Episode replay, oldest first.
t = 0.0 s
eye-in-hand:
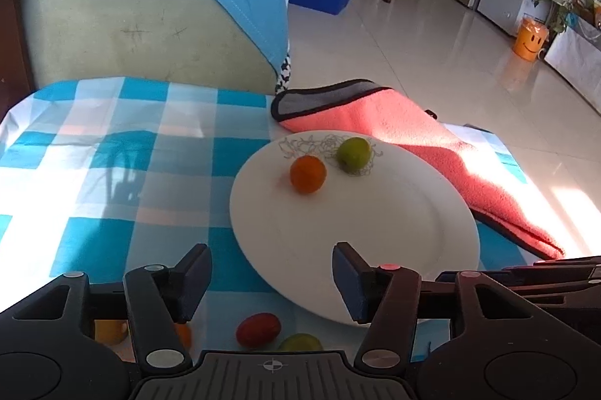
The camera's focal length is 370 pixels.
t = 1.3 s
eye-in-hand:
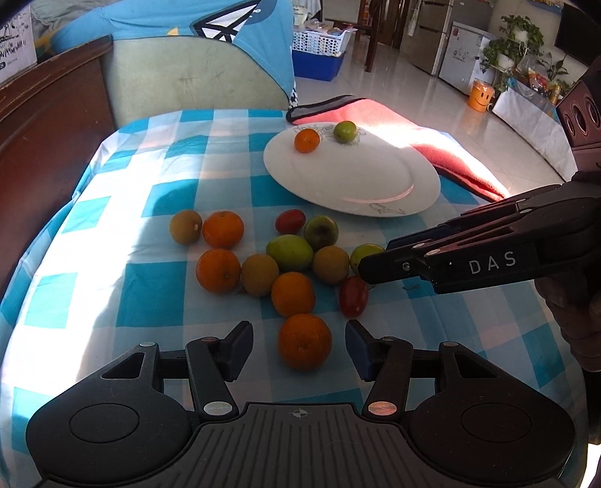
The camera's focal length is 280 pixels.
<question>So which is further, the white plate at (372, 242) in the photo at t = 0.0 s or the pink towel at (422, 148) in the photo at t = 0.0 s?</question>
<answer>The pink towel</answer>
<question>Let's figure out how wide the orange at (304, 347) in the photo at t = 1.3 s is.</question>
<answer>About 32 millimetres</answer>
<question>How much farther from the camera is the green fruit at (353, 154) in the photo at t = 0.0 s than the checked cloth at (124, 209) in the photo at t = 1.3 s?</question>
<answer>68 millimetres</answer>
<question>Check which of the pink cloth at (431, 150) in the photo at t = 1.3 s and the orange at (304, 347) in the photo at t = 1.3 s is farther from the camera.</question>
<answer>The pink cloth</answer>
